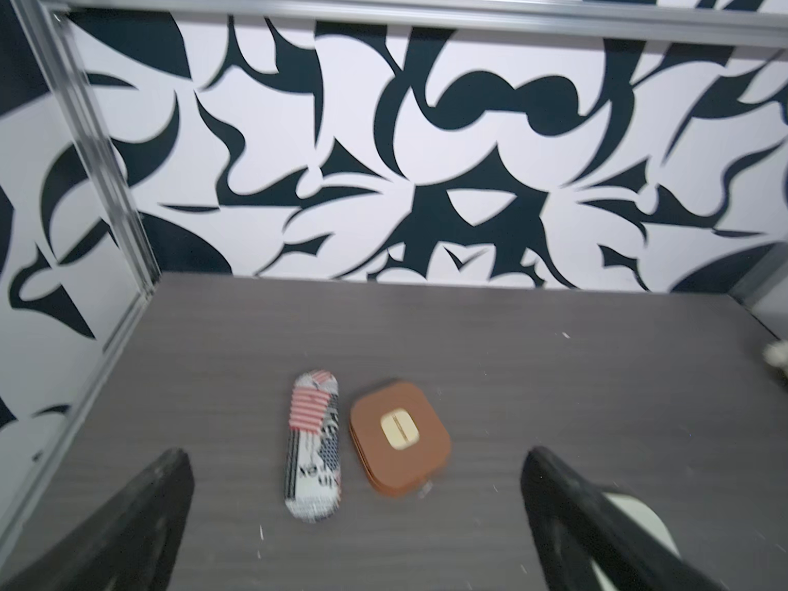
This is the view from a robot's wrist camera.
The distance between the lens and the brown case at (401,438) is 41.9 cm.
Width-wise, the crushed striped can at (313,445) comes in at 5.9 cm.
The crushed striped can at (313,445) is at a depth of 39.6 cm.
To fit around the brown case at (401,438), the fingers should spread 11.0 cm.
